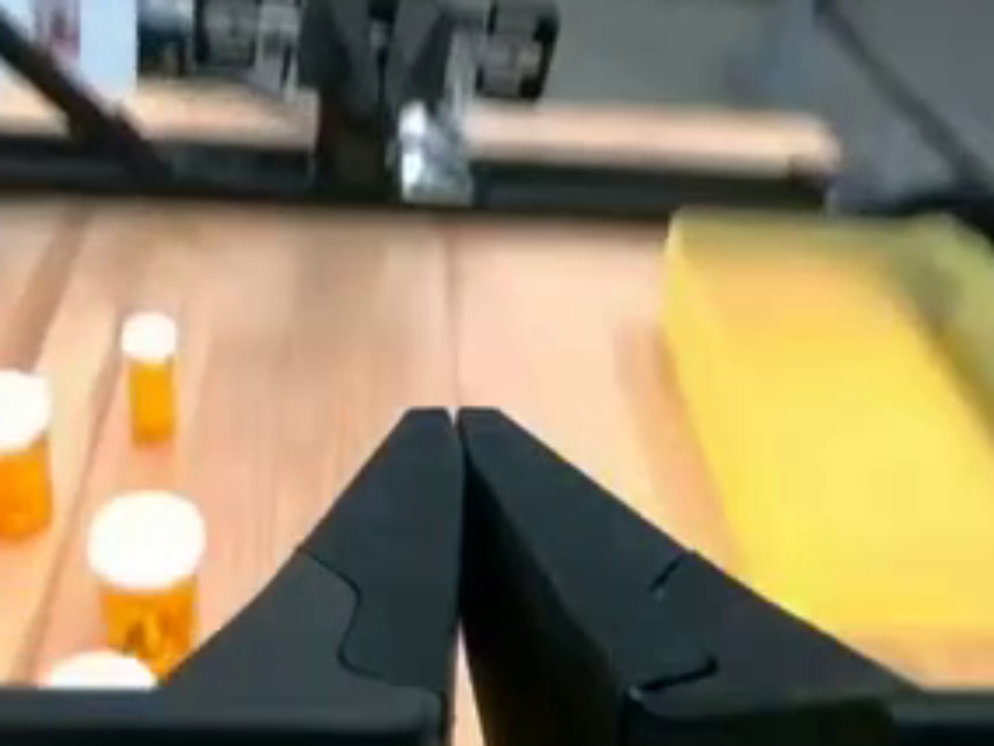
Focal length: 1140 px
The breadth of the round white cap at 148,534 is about 4.5 centimetres.
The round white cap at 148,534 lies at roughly 44.5 centimetres from the camera.
